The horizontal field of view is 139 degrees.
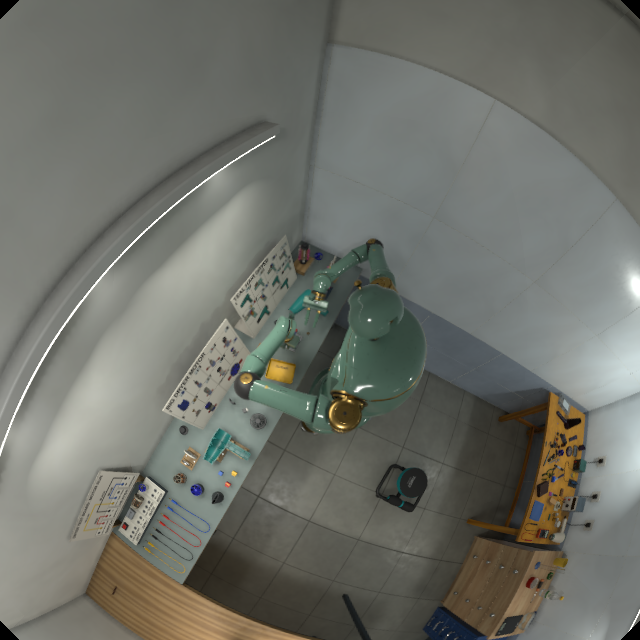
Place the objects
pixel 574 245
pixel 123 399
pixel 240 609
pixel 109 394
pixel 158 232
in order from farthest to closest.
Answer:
pixel 240 609
pixel 574 245
pixel 123 399
pixel 109 394
pixel 158 232

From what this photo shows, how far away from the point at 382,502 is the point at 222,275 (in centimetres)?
184.8

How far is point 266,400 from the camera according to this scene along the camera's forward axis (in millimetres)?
757

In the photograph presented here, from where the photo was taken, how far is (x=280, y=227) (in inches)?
47.47

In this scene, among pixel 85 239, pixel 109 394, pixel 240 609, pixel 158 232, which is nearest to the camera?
pixel 85 239

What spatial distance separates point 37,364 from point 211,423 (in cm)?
85.6

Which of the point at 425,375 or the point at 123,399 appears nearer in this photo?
the point at 123,399

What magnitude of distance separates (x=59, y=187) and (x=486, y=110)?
1149 mm

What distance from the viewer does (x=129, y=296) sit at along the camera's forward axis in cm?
53.4

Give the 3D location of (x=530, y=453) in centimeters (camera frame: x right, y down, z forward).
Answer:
(210.7, 133.6, 181.5)

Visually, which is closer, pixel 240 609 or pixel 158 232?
pixel 158 232

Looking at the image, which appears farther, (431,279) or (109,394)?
(431,279)

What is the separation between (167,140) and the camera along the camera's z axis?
403 mm

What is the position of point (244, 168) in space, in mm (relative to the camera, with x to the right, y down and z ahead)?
(-236, -473, 710)

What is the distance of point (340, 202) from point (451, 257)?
61.1cm

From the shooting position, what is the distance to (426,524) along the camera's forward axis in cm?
151.8

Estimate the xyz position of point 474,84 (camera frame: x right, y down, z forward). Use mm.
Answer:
(510, -777, 515)

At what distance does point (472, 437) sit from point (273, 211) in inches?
90.03

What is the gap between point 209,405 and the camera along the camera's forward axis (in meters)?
1.018

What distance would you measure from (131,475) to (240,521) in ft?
3.468

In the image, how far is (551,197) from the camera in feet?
2.148

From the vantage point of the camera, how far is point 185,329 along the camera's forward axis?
85.5 centimetres

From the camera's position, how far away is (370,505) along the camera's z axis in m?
1.580
